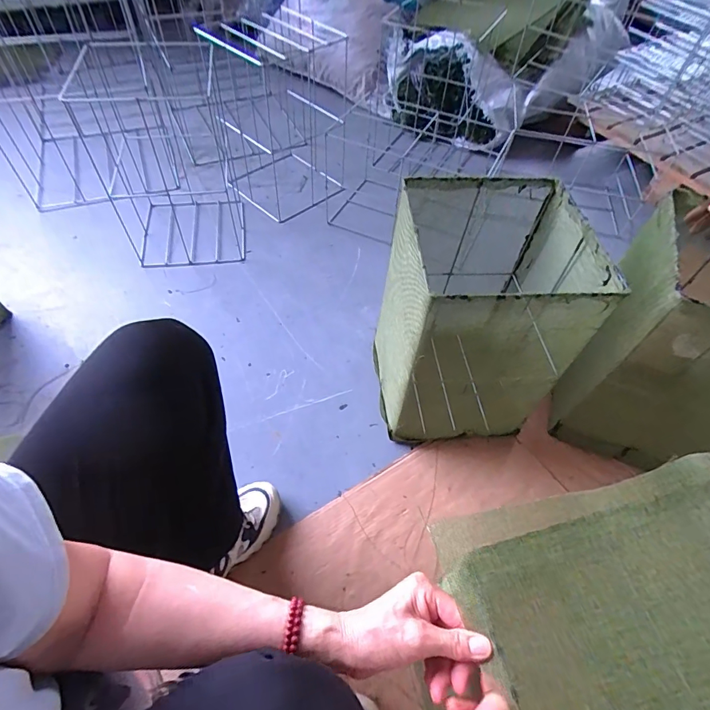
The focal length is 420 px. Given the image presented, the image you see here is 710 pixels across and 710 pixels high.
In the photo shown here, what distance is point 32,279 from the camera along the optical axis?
1037 millimetres

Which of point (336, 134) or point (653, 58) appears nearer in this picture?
point (336, 134)

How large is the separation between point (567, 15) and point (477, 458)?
1.531 m

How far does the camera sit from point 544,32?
135.5 centimetres

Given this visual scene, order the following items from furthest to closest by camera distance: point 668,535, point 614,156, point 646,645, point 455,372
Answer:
point 614,156, point 455,372, point 668,535, point 646,645

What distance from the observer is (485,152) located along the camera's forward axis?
1.519m

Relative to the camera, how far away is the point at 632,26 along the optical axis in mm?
1422

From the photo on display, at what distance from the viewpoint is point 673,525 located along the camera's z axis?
38.0 cm

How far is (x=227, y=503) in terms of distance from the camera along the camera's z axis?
560mm

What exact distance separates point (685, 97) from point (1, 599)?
197.6cm

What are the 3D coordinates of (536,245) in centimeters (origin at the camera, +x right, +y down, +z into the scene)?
(34.4, -20.8, 79.8)

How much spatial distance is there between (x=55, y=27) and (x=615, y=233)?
208.7 centimetres

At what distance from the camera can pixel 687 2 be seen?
1.387 metres

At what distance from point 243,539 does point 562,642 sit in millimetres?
494

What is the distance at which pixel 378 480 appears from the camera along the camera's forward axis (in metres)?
0.805

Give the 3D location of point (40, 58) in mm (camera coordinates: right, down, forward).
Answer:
(-1014, -957, 1356)

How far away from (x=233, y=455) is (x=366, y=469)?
0.260m

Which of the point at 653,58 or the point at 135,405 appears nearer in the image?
the point at 135,405

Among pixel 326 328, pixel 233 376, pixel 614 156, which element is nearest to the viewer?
pixel 233 376

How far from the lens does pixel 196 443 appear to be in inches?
18.87

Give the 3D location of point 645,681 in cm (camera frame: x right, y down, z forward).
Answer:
(21.4, 24.1, 31.0)

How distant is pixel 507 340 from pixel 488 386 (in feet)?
0.411

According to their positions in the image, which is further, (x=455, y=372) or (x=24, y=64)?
(x=24, y=64)
